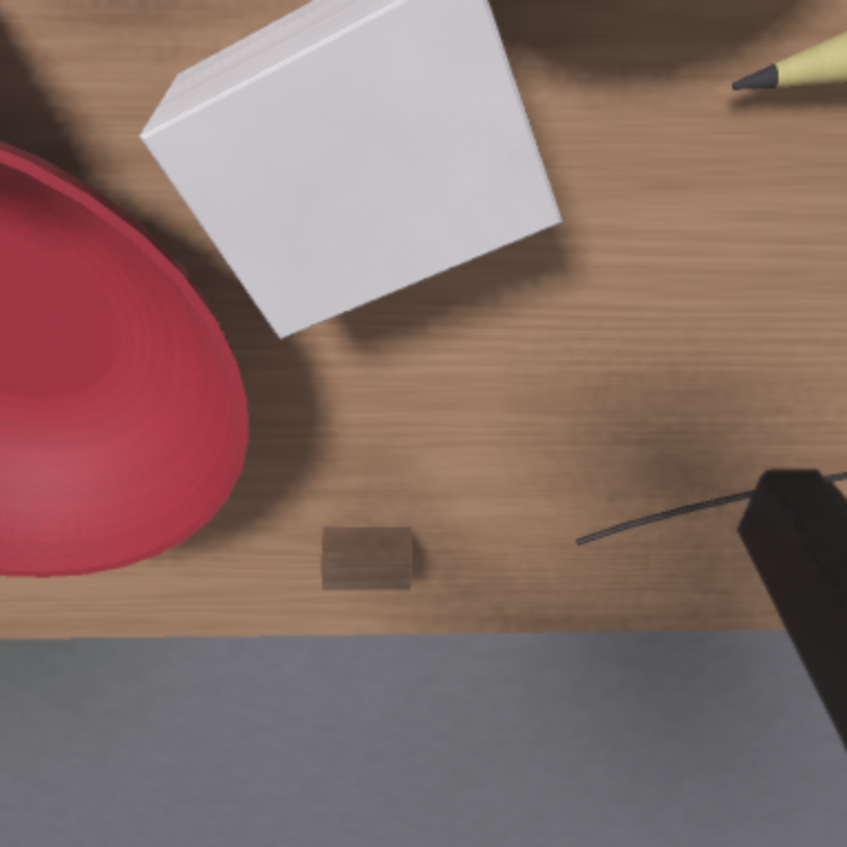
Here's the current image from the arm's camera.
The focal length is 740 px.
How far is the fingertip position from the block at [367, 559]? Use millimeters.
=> 220 mm.
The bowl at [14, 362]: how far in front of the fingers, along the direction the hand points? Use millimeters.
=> 146 mm.
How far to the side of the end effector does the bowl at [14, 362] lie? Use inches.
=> Left: 4.2 in.
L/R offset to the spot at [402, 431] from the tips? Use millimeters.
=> Right: 21 mm.
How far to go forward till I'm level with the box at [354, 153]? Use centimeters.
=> 10.4 cm.
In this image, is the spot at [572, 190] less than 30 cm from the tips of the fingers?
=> Yes.
